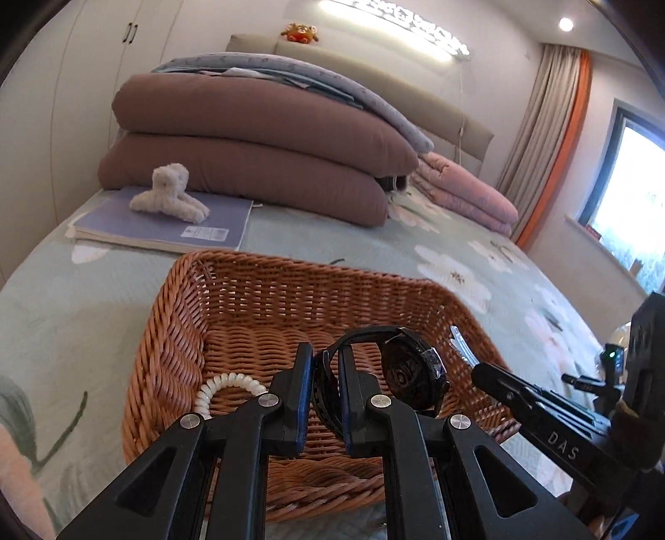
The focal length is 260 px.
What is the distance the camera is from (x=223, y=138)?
0.372 metres

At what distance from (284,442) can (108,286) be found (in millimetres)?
262

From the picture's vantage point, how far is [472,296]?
0.435 m

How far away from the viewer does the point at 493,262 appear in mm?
698

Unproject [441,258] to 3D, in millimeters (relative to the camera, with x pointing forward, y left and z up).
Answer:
(532, -254, 58)

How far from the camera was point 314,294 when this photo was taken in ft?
0.762

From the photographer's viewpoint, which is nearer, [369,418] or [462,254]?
[369,418]

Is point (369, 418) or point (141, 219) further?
point (141, 219)

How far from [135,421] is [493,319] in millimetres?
498

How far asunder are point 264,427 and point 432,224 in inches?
31.48

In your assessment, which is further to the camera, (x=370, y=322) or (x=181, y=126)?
(x=181, y=126)

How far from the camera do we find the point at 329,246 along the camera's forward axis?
404 millimetres

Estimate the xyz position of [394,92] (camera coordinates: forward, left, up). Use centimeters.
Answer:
(119.3, -40.4, 115.7)

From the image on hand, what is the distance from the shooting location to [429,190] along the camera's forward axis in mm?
1112

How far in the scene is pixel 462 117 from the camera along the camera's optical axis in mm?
1312

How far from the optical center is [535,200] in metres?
1.417

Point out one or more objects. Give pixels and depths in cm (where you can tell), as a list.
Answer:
- white coil hair tie [227, 384]
- wicker basket [166, 332]: 12.7 cm
- black watch [410, 374]: 12.3 cm
- lilac notebook [166, 224]: 29.2 cm
